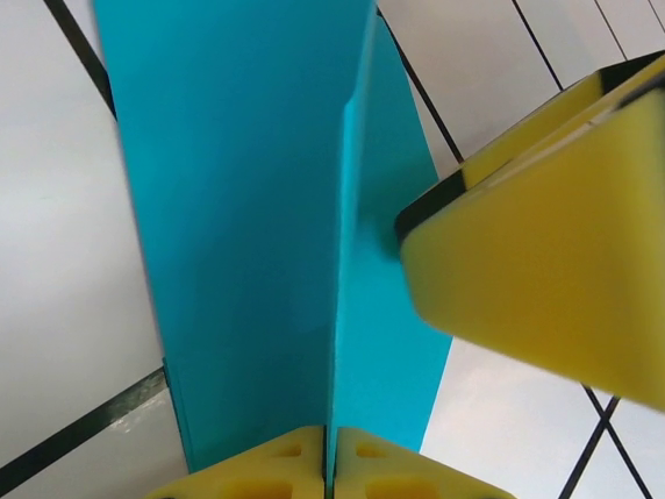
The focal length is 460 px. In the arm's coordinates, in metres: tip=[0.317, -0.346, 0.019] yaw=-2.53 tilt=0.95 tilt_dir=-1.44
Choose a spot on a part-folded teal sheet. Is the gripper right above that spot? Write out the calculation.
Part-folded teal sheet: at (233, 198)
Spot straight below the gripper: (306, 449)
Offset right in the image ≈ -0.021 m
Offset up in the image ≈ 0.055 m
Image right, in the arm's axes = (cos(yaw), sin(yaw)) = (cos(-2.53), sin(-2.53)) = (-0.819, -0.574)
Image up, in the arm's axes = (-sin(yaw), cos(yaw)) = (0.574, -0.819)
Move = offset right * image right + offset up * image up = -0.021 * (-0.819, -0.574) + 0.055 * (0.574, -0.819) = (0.049, -0.033) m
Target = tip + move = (0.317, -0.346) + (0.049, -0.033) = (0.366, -0.379) m
Length of the move = sqrt(0.049^2 + (-0.033)^2) = 0.059 m
Lined up (within 0.02 m)? 0.059 >= 0.02, so no
